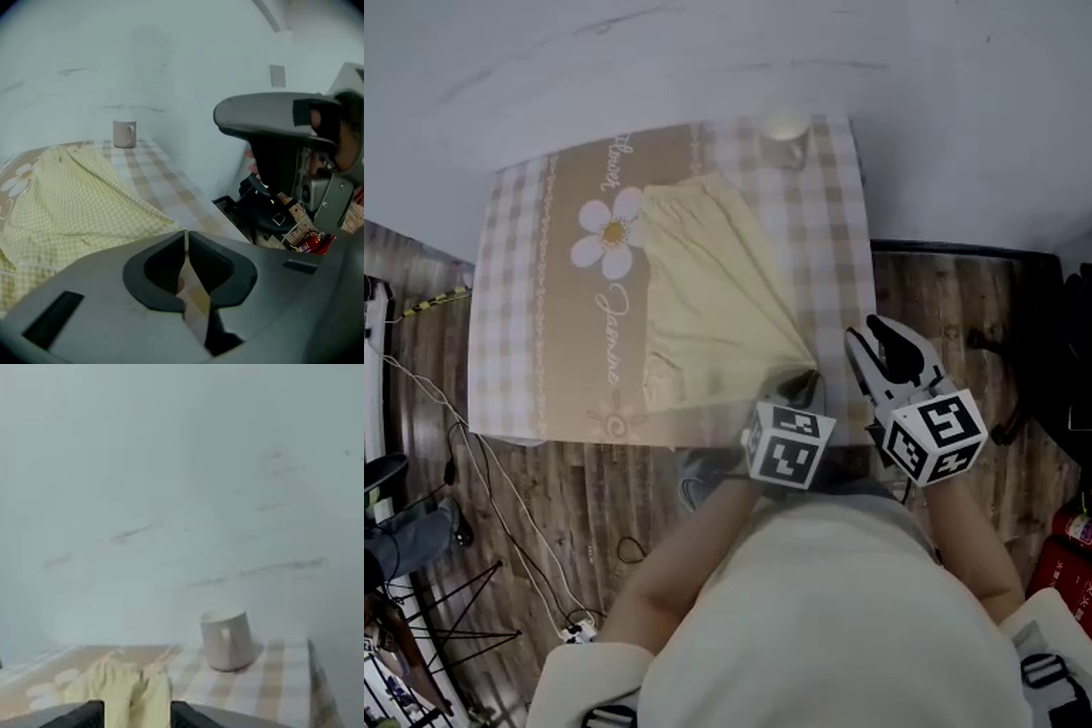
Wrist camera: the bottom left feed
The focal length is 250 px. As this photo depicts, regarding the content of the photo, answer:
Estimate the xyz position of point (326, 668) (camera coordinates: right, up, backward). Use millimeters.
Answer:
(288, -225, -443)

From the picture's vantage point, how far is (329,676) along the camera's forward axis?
0.439 metres

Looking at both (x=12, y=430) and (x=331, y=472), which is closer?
(x=331, y=472)

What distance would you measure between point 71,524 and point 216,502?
1.401 feet

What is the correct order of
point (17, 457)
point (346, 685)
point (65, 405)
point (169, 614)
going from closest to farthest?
point (346, 685), point (169, 614), point (65, 405), point (17, 457)

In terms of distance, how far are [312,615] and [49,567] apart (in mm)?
747

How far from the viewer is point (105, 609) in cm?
66.8

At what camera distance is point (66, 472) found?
695 millimetres

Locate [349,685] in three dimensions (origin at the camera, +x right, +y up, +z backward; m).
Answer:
(0.337, -0.254, -0.422)

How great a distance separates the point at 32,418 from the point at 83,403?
0.254m

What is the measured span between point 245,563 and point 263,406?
0.306m

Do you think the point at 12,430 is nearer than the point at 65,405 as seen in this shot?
No

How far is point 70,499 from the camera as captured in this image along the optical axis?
2.281 ft

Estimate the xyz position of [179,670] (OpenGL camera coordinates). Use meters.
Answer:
(0.001, -0.228, -0.439)

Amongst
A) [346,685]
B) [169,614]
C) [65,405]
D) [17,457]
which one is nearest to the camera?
[346,685]

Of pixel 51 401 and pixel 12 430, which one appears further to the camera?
pixel 12 430

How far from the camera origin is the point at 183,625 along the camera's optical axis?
57.1 cm

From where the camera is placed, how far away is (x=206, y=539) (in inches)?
21.22

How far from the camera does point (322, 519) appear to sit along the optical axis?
0.448m

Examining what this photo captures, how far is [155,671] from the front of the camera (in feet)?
1.475

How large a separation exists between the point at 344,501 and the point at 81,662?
0.664m

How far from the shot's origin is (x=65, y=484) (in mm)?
701

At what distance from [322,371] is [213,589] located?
0.478 m
